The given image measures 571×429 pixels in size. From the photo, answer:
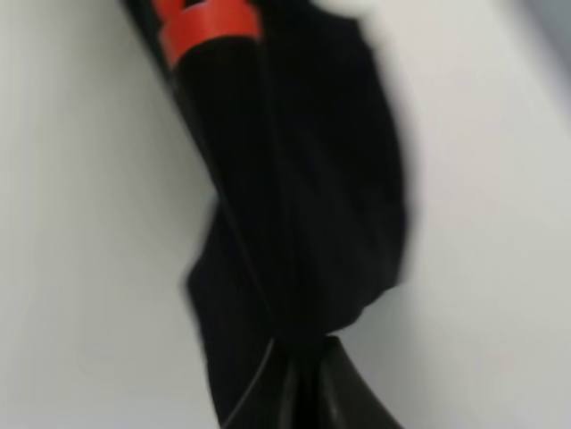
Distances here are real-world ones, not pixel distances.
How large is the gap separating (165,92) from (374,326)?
0.20m

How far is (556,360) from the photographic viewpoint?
392 mm

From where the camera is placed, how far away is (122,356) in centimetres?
33.7

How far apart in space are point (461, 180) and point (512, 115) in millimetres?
55

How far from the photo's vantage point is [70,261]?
12.86 inches

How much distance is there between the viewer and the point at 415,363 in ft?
1.23

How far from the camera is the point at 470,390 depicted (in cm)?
38.3

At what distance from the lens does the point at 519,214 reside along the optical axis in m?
0.38

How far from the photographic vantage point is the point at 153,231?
1.086 feet

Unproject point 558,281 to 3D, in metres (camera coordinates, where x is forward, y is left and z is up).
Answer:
(0.388, -0.192, -0.046)

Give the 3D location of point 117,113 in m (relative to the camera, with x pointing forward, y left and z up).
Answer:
(0.318, 0.099, 0.059)

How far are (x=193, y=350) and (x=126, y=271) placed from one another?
0.214 feet

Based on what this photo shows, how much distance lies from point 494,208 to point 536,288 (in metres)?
0.07

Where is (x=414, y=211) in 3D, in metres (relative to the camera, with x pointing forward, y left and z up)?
(0.362, -0.084, 0.003)

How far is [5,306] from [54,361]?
0.04m

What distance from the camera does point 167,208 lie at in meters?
0.33

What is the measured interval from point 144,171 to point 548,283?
286 millimetres

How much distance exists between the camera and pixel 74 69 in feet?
1.02
